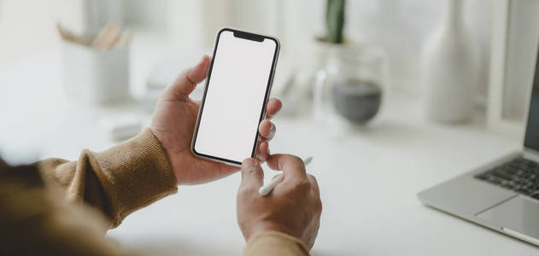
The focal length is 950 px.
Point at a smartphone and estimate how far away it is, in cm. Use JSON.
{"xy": [234, 96], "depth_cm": 109.2}
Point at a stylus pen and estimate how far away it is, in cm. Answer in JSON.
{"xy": [278, 180], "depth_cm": 97.4}
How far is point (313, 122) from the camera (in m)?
1.36
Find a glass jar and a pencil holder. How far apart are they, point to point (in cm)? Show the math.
Glass jar: at (350, 84), depth ~ 132.6 cm
Pencil holder: at (96, 73), depth ~ 138.3 cm
Offset across the image ~ 36.4 cm
Depth offset = 138.3 - 132.6 = 5.7 cm
Distance = sqrt(offset across the image**2 + depth offset**2) = sqrt(36.4**2 + 5.7**2) = 36.8 cm
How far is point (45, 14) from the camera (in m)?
1.74
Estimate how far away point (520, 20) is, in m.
1.28
